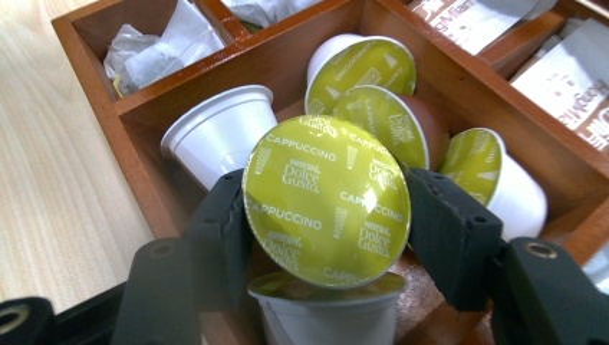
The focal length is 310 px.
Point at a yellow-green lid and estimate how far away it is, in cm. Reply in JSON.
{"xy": [326, 197], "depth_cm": 7.5}
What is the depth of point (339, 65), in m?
0.129
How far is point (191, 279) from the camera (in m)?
0.055
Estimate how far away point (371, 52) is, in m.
0.129
